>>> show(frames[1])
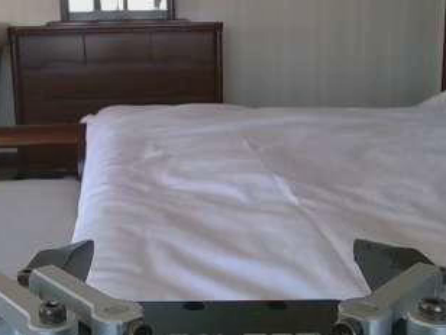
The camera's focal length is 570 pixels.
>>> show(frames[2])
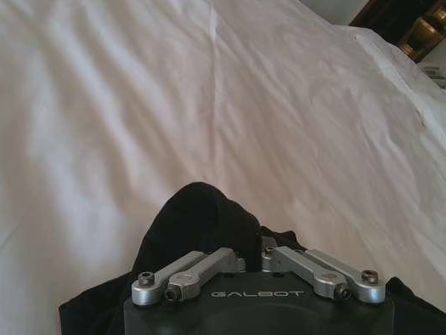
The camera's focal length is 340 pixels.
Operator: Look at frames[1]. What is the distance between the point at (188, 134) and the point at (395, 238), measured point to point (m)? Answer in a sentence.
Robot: The point at (395, 238) lies at a distance from the point at (188, 134) of about 0.67m.
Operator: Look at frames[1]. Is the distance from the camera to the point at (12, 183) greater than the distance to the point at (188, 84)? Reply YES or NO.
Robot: NO
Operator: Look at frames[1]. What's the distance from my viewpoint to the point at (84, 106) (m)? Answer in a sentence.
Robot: The camera sees the point at (84, 106) at a depth of 3.10m.
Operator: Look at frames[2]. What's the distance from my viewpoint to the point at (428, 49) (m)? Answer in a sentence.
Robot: In camera coordinates, the point at (428, 49) has a depth of 2.34m.
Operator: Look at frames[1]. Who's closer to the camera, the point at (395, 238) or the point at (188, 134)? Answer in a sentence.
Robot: Of the point at (395, 238) and the point at (188, 134), nearest the camera position is the point at (395, 238).
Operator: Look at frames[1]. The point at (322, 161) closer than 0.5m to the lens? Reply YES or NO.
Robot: NO
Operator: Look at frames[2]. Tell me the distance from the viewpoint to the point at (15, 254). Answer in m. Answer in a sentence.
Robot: The range from the camera to the point at (15, 254) is 0.19m.
